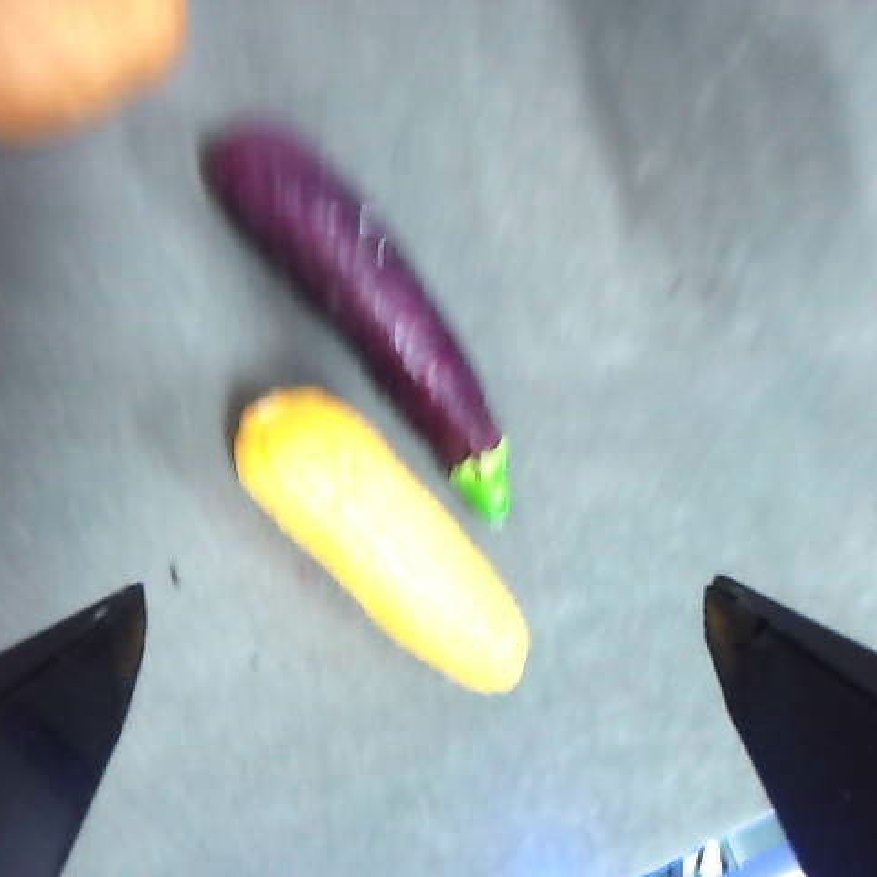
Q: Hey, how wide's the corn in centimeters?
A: 4.2 cm.
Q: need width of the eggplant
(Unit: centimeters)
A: 3.4 cm.
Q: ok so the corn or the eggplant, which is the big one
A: The eggplant.
